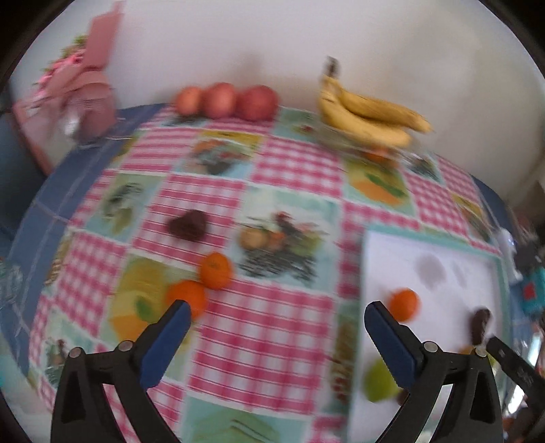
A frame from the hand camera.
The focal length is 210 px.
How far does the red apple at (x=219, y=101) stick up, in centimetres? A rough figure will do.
approx. 6 cm
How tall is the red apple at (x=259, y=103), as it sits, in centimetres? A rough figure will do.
approx. 6 cm
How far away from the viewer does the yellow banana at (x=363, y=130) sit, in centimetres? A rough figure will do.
approx. 26 cm
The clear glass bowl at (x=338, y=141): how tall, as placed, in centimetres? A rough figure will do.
approx. 6 cm
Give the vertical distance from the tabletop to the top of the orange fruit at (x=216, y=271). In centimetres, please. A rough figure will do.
approx. 3 cm
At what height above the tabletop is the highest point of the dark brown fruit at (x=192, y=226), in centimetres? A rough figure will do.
approx. 3 cm
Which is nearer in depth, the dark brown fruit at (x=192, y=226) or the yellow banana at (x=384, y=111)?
the dark brown fruit
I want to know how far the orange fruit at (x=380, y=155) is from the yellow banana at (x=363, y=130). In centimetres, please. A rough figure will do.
approx. 5 cm
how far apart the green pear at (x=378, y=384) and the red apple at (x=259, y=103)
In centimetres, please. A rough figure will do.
approx. 43 cm
